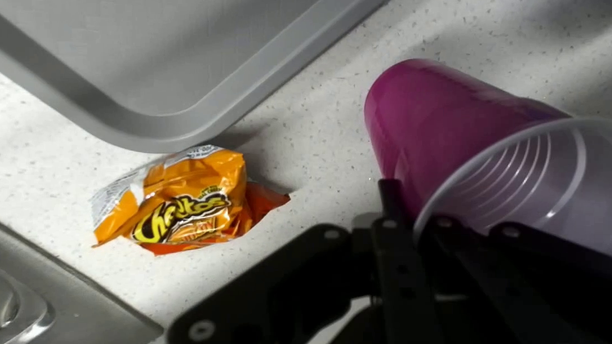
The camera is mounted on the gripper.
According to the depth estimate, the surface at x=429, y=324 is 0.078m from the camera.
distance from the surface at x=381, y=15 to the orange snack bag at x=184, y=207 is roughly 0.173m
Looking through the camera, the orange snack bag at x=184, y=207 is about 0.252m away.
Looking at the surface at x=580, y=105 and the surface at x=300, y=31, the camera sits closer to the surface at x=300, y=31.
